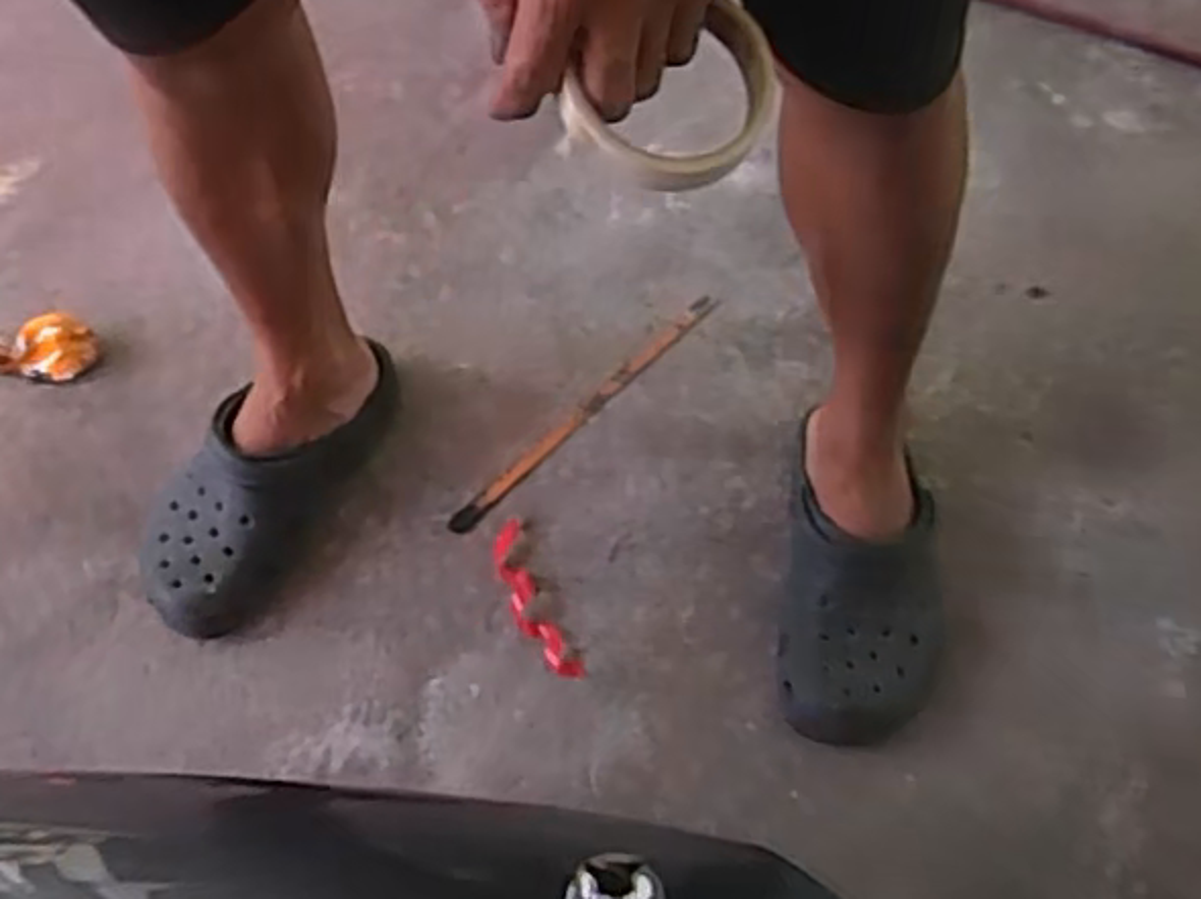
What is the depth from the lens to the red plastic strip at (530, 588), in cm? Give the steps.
Edge pixels: (506, 521), (573, 677)
Real span across the line of sight ≈ 12.8 cm
Apparent span = √((573 - 506)² + (677 - 521)²) = 170 px
Focal length ≈ 1180 px
Distance = focal length × real span / apparent span = 1180 × 12.8 / 170 = 88.8 cm
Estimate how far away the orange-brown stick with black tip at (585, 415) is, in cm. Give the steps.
Edge pixels: (451, 531), (710, 297)
Real span across the line of sight ≈ 28.5 cm
Apparent span = √((710 - 451)² + (531 - 297)²) = 349 px
Distance = focal length × real span / apparent span = 1180 × 28.5 / 349 = 96.4 cm
